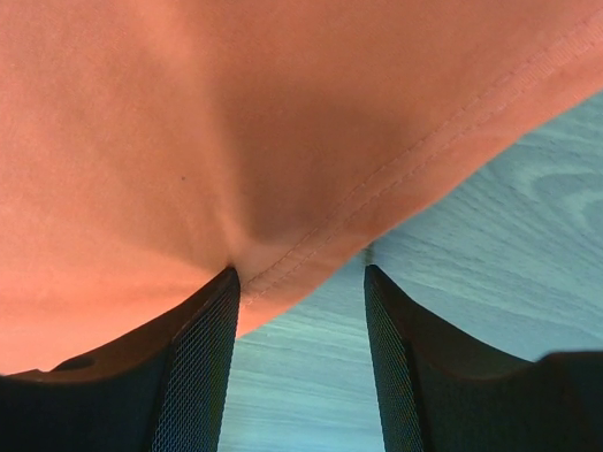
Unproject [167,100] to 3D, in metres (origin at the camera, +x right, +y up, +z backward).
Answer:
(-0.029, 0.027, -0.097)

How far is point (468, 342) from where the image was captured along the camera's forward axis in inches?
3.31

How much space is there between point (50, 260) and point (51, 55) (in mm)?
71

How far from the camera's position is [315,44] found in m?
0.088

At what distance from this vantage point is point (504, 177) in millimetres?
120

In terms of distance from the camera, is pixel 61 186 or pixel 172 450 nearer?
pixel 172 450

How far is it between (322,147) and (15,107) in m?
0.067

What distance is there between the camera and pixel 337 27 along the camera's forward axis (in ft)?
0.281

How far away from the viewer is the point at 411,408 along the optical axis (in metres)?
0.074

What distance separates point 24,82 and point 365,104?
0.232 feet

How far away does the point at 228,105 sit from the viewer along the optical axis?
98 mm

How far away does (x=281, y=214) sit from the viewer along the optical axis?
12.6 centimetres

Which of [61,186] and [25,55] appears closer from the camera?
[25,55]

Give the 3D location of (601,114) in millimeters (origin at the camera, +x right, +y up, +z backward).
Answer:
(72, 27, -105)

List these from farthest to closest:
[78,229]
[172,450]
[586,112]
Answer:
[78,229], [586,112], [172,450]

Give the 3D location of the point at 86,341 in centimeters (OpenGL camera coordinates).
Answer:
(-8.4, -4.5, -18.0)

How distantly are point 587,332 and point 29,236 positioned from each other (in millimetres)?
222

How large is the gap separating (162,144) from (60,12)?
3.3 cm

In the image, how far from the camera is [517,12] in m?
0.085

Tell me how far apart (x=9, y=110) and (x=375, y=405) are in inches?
9.30

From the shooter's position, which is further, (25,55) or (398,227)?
(398,227)

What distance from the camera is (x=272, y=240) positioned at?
13.5 cm

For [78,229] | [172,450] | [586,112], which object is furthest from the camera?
[78,229]
